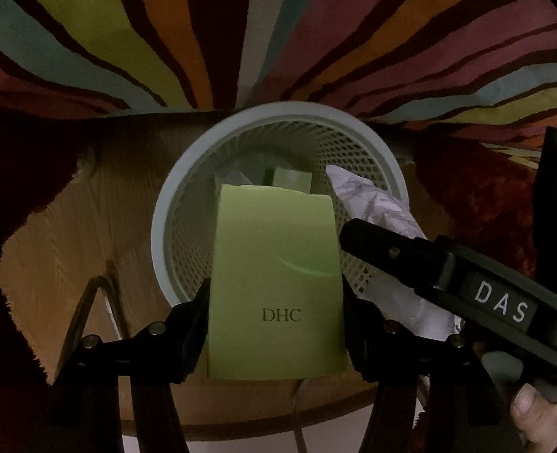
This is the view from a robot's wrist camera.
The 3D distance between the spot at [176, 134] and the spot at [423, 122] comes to 357 mm.
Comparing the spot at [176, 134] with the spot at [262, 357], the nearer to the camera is the spot at [262, 357].
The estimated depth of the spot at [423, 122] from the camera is 225 mm.
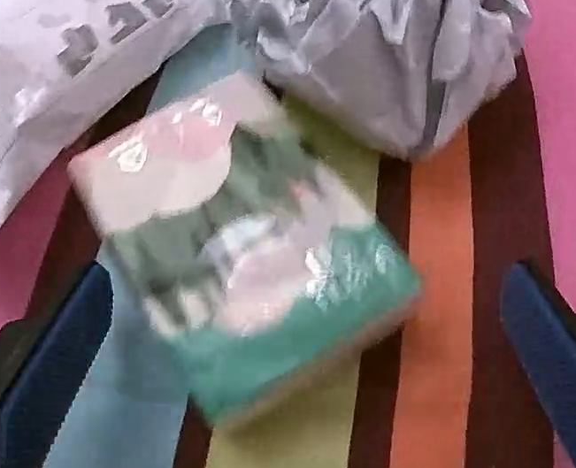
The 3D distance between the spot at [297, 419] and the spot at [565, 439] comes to 58 mm.
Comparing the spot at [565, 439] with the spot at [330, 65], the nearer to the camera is the spot at [565, 439].
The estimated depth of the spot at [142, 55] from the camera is 142 mm.
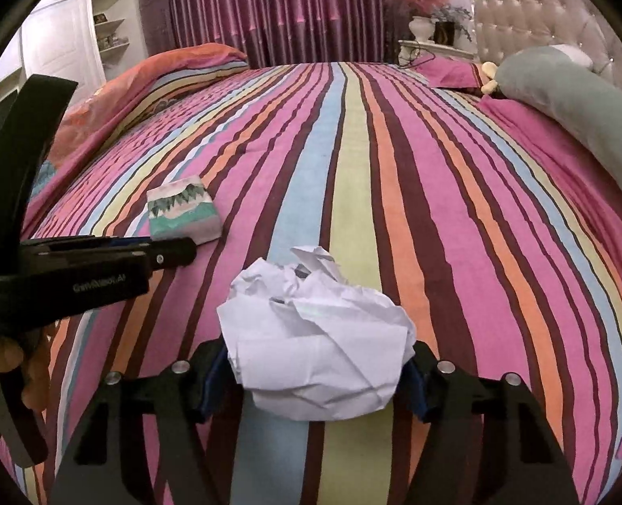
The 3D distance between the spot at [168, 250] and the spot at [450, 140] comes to 326 mm.
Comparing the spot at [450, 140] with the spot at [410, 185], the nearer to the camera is the spot at [410, 185].
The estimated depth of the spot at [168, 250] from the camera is 134 mm.
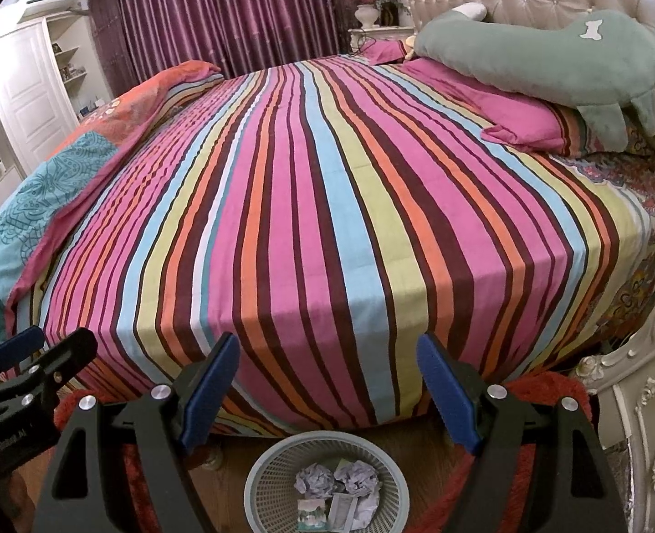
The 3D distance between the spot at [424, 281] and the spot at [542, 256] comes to 135 mm.
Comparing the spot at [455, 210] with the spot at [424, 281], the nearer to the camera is the spot at [424, 281].
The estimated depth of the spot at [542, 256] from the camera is 221 mm.
